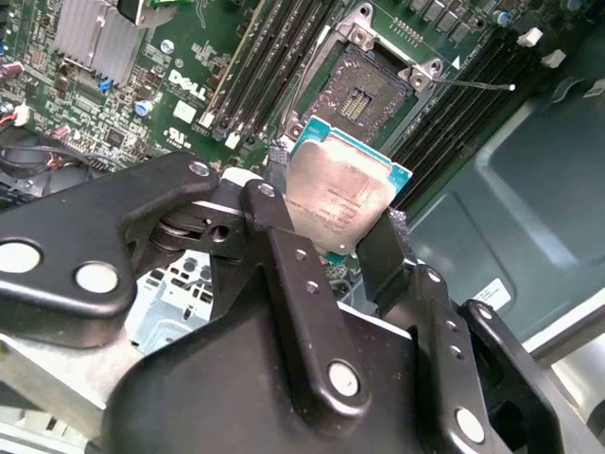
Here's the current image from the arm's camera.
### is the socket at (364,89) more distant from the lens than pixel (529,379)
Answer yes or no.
Yes

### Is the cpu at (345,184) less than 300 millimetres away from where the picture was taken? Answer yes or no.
Yes

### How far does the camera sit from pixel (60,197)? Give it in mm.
70 millimetres or so.

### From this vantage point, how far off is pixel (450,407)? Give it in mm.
Maybe 68 millimetres.

